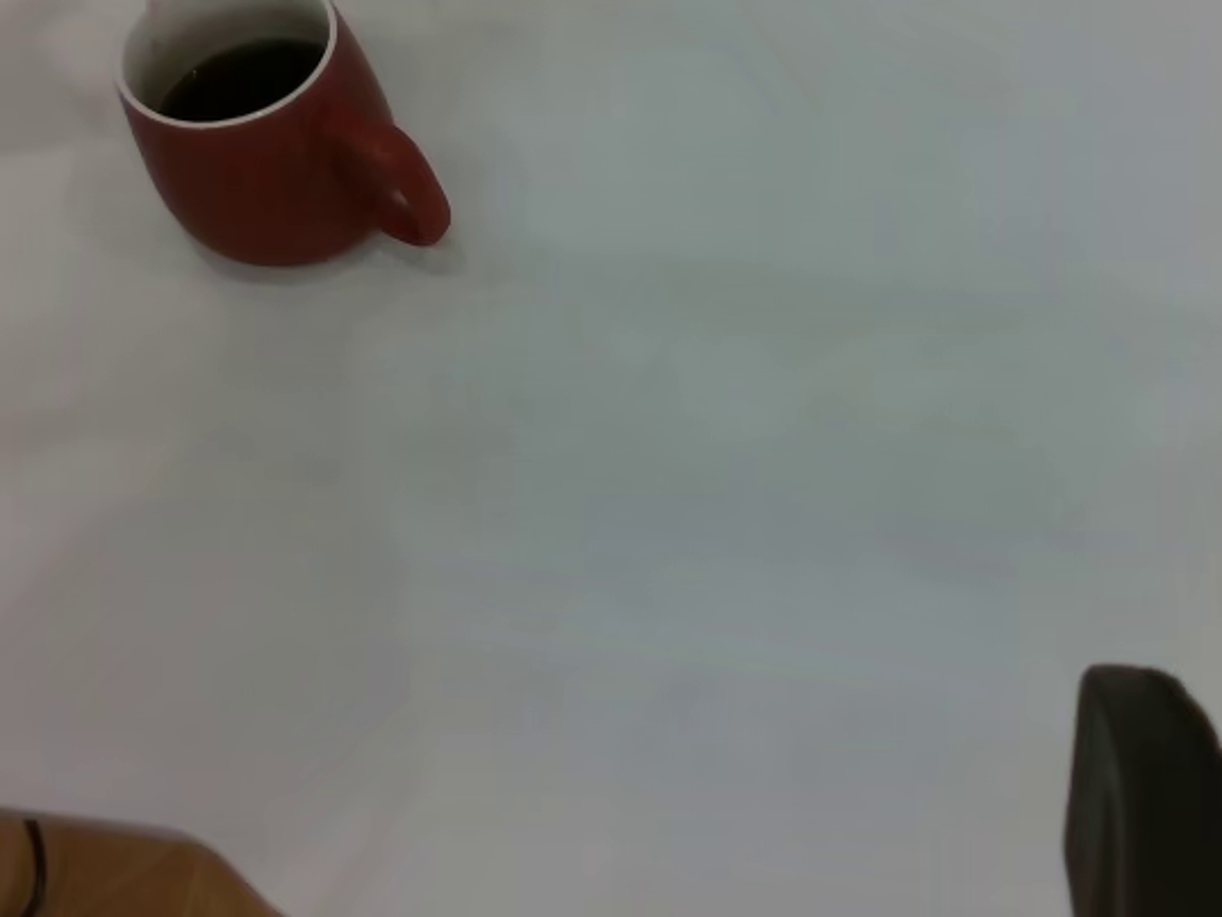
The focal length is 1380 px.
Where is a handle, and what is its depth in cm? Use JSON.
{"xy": [413, 210], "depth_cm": 55.0}
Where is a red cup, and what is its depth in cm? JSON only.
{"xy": [290, 183], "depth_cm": 53.0}
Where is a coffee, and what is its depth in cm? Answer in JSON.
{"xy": [251, 76], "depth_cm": 56.0}
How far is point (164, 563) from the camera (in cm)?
51.8
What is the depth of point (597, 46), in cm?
63.9
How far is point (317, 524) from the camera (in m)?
0.53
